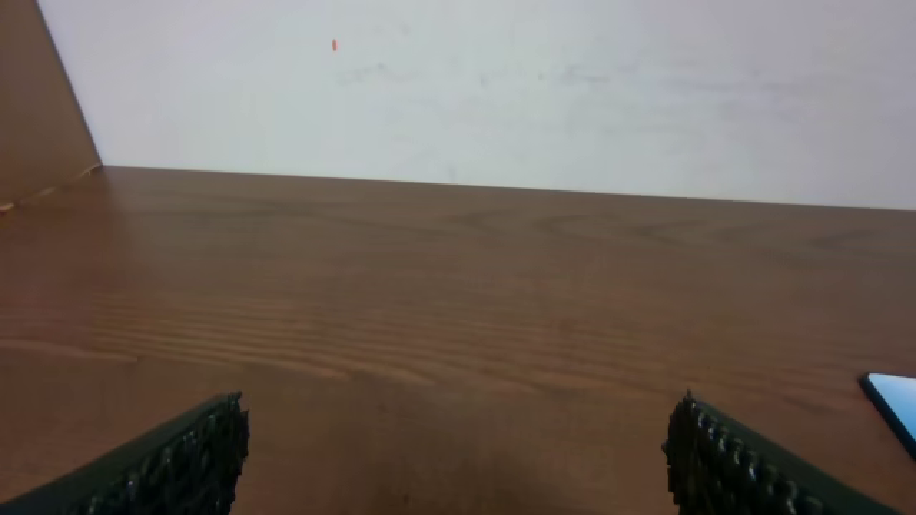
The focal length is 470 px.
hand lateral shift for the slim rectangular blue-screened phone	Right by 30 cm
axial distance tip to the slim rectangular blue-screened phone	18 cm
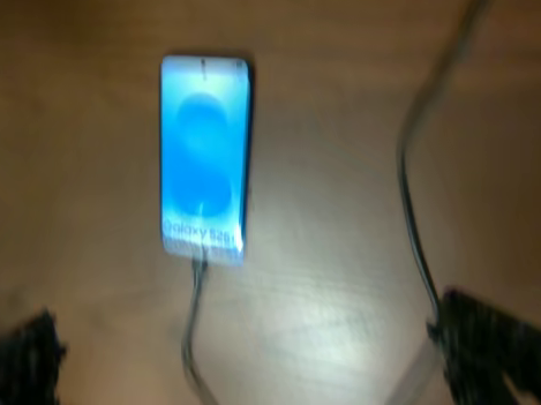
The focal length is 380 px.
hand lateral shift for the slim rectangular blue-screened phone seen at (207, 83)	Left by 2 cm
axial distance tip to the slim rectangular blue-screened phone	21 cm
